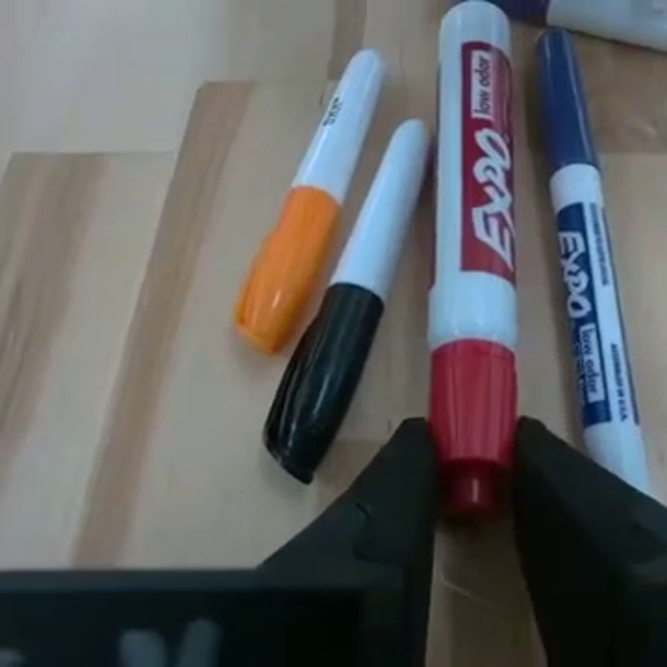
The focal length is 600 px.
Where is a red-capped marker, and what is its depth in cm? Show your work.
Pixel: (471, 302)
Opposite edges: (436, 259), (514, 259)
Size in the image = 514 − 436 = 78 px
Actual size ≈ 1.5 cm
Distance = focal length × actual size / size in the image = 600 × 1.5 / 78 = 11.5 cm
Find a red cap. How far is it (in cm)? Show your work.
Pixel: (475, 378)
Opposite edges: (473, 341), (473, 517)
Size in the image = 517 − 341 = 176 px
Actual size ≈ 2.9 cm
Distance = focal length × actual size / size in the image = 600 × 2.9 / 176 = 9.9 cm
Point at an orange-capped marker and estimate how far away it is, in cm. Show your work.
Pixel: (289, 260)
Opposite edges: (291, 188), (338, 210)
Size in the image = √((338 − 291)² + (210 − 188)²) = 52 px
Actual size ≈ 1.1 cm
Distance = focal length × actual size / size in the image = 600 × 1.1 / 52 = 12.7 cm
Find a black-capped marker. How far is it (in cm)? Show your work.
Pixel: (323, 377)
Opposite edges: (328, 287), (383, 310)
Size in the image = √((383 − 328)² + (310 − 287)²) = 60 px
Actual size ≈ 1.2 cm
Distance = focal length × actual size / size in the image = 600 × 1.2 / 60 = 12.0 cm
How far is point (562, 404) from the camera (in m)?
0.118
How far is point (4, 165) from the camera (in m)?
0.151
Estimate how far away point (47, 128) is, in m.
0.156
